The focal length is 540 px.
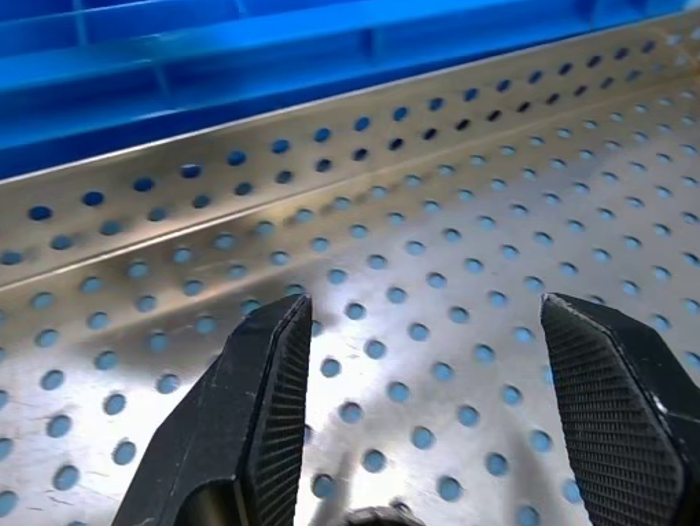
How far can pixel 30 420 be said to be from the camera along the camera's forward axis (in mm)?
149

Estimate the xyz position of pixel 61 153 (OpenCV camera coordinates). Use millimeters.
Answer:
(-87, -33, 162)

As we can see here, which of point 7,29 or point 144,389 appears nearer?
point 144,389

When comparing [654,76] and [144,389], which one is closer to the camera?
[144,389]

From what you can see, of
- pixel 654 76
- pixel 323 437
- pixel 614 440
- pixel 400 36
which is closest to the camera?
pixel 614 440

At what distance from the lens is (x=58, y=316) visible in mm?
168

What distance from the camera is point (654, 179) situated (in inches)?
8.41

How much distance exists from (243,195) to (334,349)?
6.4 centimetres

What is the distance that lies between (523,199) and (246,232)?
0.343 ft

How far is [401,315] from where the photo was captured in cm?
17.3

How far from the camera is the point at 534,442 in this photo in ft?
0.493

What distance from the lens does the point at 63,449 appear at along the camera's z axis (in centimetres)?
14.4

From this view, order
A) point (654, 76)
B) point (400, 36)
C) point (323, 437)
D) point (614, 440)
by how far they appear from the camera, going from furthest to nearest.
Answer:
point (654, 76), point (400, 36), point (323, 437), point (614, 440)

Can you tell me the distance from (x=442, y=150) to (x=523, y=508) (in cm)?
13.4

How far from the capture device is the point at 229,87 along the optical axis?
0.556ft

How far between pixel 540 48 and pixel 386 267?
0.099 meters

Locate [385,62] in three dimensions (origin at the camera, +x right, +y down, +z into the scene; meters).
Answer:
(0.012, -0.069, 0.184)

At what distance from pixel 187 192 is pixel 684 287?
17.2cm

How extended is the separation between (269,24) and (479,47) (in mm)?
78

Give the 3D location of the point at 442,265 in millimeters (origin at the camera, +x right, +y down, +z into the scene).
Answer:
(32, 1, 185)

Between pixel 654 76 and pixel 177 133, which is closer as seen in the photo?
pixel 177 133

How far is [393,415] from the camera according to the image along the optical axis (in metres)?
0.153

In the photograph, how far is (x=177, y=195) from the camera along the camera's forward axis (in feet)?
0.574
